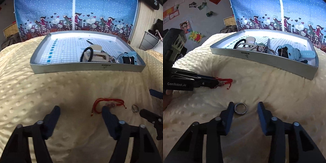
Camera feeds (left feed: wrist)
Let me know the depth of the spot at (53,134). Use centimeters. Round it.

9

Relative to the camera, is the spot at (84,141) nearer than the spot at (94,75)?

yes

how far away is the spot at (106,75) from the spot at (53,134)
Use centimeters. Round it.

17

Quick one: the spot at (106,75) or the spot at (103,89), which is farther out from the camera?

spot at (106,75)

